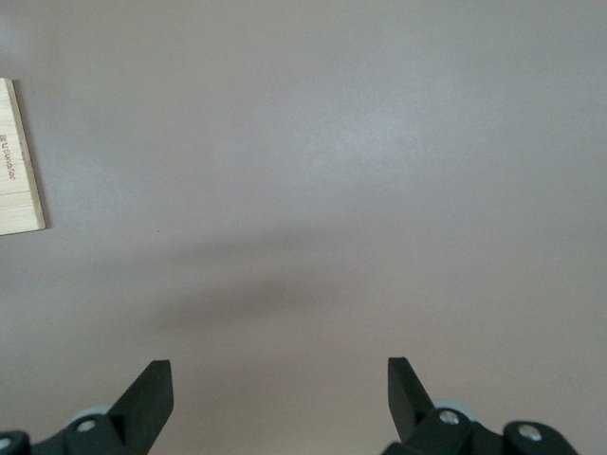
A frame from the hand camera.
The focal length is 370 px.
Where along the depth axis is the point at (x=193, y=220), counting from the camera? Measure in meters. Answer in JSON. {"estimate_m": 0.595}
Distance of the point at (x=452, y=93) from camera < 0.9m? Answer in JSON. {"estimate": true}
